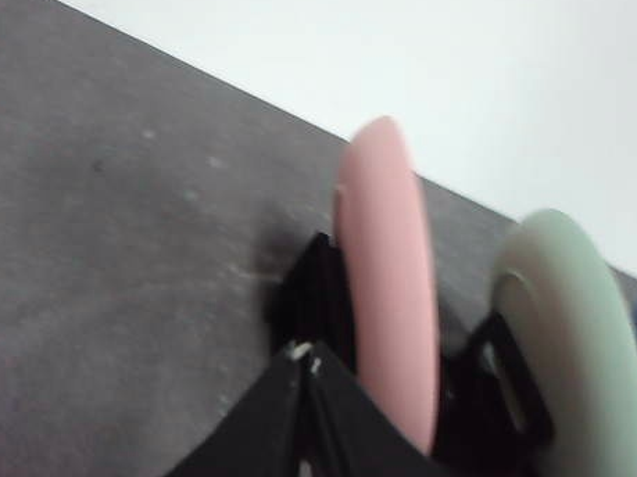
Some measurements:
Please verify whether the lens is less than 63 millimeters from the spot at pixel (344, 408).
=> No.
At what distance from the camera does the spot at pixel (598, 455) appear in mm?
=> ~352 millimeters.
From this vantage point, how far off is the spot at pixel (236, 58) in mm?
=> ~740 millimeters.
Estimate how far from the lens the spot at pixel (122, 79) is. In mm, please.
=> ~617 millimeters.
